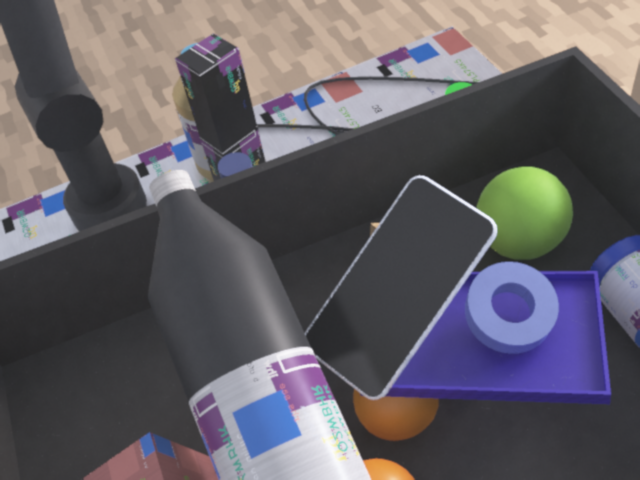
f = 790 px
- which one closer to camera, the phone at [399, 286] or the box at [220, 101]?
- The phone is nearer the lens.
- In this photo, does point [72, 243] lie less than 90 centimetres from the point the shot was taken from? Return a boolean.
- True
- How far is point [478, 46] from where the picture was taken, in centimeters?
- 215.2 centimetres.
